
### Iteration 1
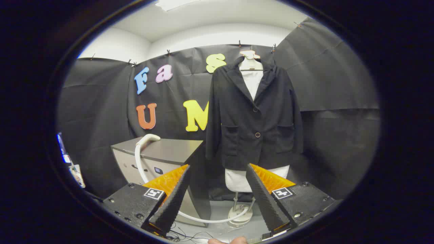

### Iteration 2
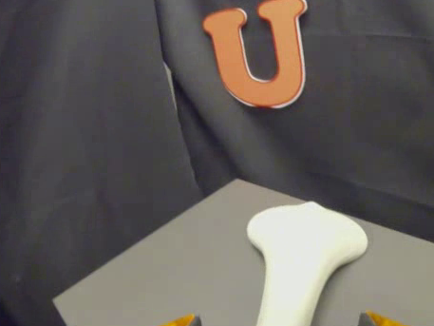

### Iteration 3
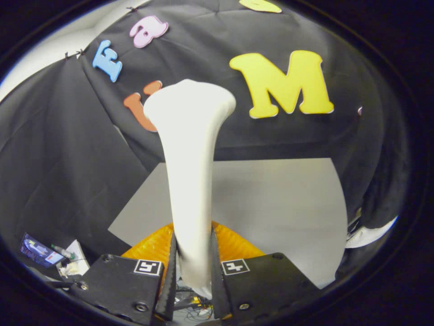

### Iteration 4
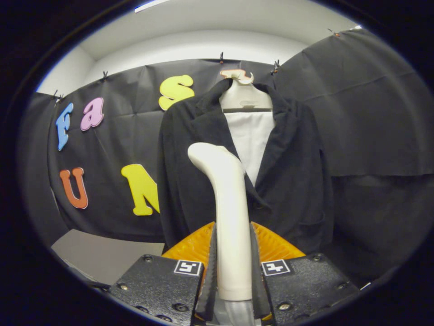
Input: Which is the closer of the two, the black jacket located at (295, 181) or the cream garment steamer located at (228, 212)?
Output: Of the black jacket located at (295, 181) and the cream garment steamer located at (228, 212), the lower depth value goes to the cream garment steamer.
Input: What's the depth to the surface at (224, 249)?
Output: The surface at (224, 249) is at a depth of 9.5cm.
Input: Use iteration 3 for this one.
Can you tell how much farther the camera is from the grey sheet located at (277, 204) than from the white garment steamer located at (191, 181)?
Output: The grey sheet located at (277, 204) is more remote from the camera than the white garment steamer located at (191, 181) by 11.2cm.
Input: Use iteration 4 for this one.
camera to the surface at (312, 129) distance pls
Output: The camera sees the surface at (312, 129) at a depth of 30.0cm.
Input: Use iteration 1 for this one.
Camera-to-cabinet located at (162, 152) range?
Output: From where the picture was taken, the cabinet located at (162, 152) is about 42.9cm away.
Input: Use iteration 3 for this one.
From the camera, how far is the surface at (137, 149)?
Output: Relative to the camera, the surface at (137, 149) sits at a depth of 78.0cm.
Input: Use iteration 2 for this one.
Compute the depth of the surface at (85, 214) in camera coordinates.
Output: The depth at the surface at (85, 214) is 77.1cm.
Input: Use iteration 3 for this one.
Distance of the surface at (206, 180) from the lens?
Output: The depth at the surface at (206, 180) is 12.1cm.
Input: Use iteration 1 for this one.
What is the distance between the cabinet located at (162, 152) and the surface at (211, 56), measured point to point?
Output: distance from the cabinet located at (162, 152) to the surface at (211, 56) is roughly 97.1cm
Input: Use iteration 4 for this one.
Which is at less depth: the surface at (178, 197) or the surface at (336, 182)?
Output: Measured from the camera, the closer of the surface at (178, 197) and the surface at (336, 182) is the surface at (178, 197).
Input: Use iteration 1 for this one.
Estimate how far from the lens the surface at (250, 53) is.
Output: In camera coordinates, the surface at (250, 53) has a depth of 80.2cm.
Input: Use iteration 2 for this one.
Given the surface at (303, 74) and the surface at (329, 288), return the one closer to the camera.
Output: Looking at the surface at (303, 74) and the surface at (329, 288), what sits nearer the lens is the surface at (329, 288).
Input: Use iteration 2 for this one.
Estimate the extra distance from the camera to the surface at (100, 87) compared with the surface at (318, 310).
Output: The additional distance from the camera to the surface at (100, 87), beyond the surface at (318, 310), is 50.7cm.
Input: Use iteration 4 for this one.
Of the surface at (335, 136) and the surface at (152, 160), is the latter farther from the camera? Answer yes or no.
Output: yes
